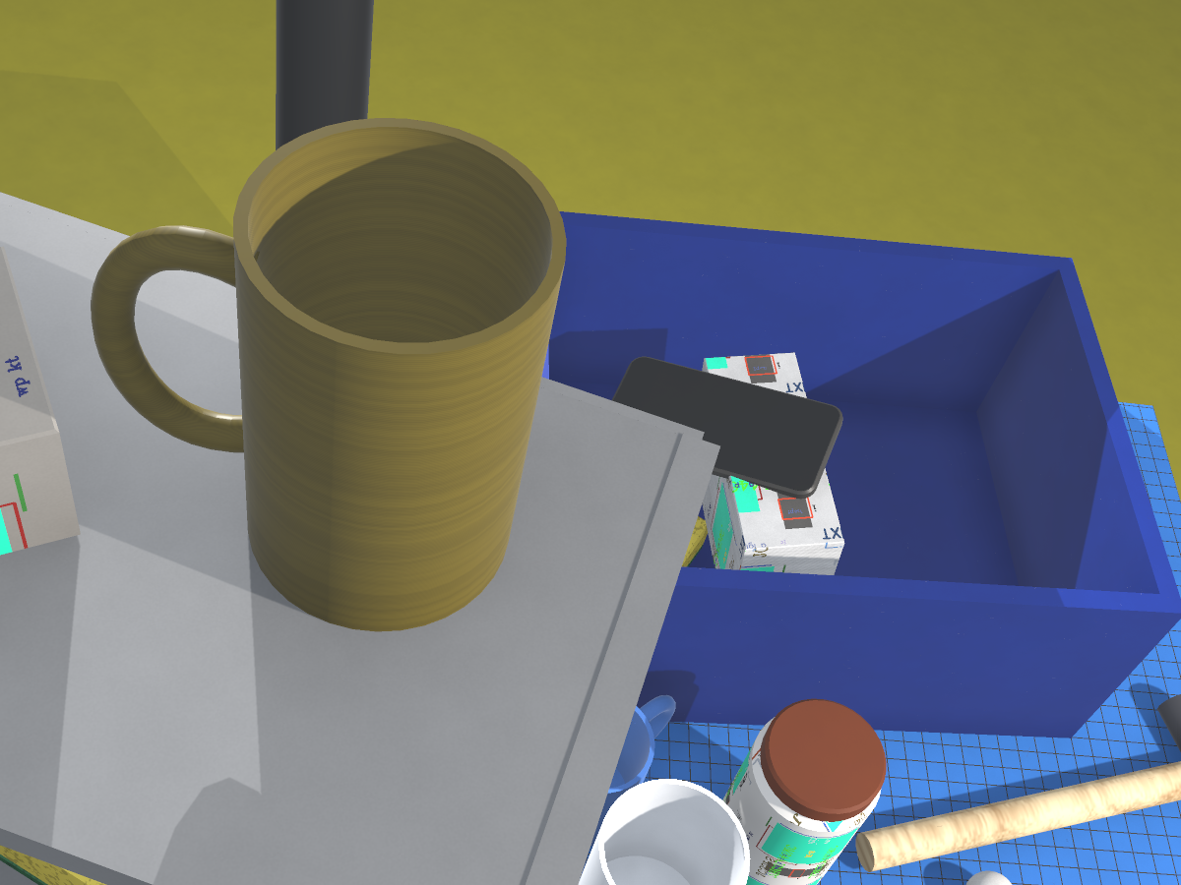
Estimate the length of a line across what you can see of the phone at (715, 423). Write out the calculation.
Real size ≈ 15.1 cm
Edges: (614, 394), (829, 456)
Size in the image = √((829 - 614)² + (456 - 394)²) = 224 px
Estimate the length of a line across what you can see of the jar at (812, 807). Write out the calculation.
Real size ≈ 7.4 cm
Edges: (746, 758), (852, 836)
Size in the image = √((852 - 746)² + (836 - 758)²) = 132 px
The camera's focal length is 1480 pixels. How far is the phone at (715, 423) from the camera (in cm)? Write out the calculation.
Distance from the camera = focal length × real size / size in the image = 1480 × 15.1 / 224 = 99.8 cm
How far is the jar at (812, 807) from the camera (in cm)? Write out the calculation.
Distance from the camera = focal length × real size / size in the image = 1480 × 7.4 / 132 = 83.0 cm
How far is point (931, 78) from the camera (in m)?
3.029
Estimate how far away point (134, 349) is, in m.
0.357
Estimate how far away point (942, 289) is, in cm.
108.2
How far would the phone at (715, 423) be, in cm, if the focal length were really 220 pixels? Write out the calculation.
Distance from the camera = focal length × real size / size in the image = 220 × 15.1 / 224 = 14.8 cm
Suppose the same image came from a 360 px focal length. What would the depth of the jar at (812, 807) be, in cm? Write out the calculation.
Distance from the camera = focal length × real size / size in the image = 360 × 7.4 / 132 = 20.2 cm
